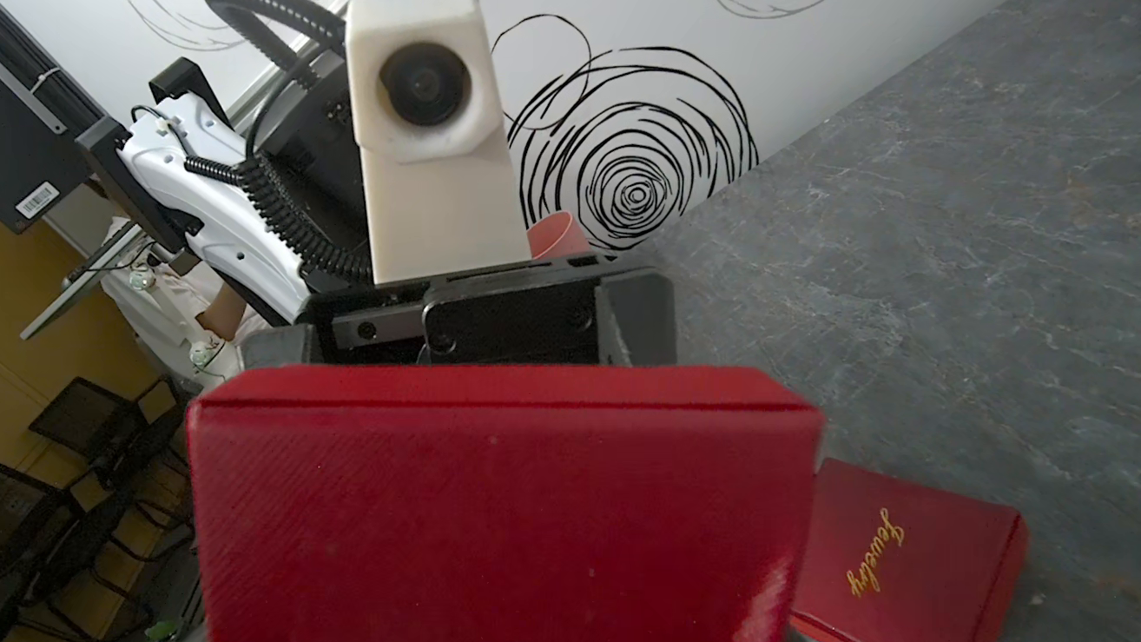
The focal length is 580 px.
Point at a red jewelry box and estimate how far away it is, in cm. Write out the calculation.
Position in the image: (502, 555)
Opposite edges: (205, 601), (788, 601)
Span in the image = 788 − 205 = 583 px
Actual span ≈ 7.6 cm
Depth = focal length × actual span ÷ span in the image = 580 × 7.6 ÷ 583 = 7.6 cm
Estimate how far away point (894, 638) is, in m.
0.25
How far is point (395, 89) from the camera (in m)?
0.14
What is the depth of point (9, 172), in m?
0.78
